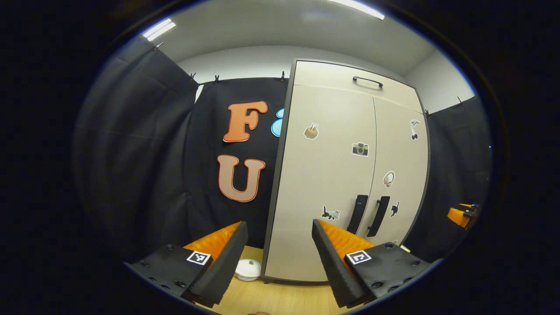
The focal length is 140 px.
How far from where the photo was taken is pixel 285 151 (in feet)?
1.258

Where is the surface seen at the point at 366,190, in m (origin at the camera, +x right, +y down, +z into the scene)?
(0.246, 0.103, 0.333)

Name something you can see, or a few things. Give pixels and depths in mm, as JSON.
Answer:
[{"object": "shoe cabinet", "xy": [345, 175], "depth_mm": 349}]

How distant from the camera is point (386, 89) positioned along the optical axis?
35.2 centimetres

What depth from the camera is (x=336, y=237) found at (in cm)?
9.9

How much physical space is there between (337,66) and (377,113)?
10.24 inches

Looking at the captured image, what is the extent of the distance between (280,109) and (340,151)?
2.102 feet

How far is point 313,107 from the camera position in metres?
0.387

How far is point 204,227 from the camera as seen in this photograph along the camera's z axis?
0.801 m

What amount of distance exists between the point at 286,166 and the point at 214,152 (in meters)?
0.712

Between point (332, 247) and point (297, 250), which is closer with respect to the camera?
point (332, 247)

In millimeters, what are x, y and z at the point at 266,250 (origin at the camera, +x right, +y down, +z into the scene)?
(-46, 340, 362)

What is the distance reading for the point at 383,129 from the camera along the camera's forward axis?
346mm

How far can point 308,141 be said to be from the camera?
377mm

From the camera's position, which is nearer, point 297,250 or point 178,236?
point 297,250

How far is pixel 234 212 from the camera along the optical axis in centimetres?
83.7

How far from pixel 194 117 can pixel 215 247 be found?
42.29 inches

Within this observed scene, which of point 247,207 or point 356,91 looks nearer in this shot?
point 356,91
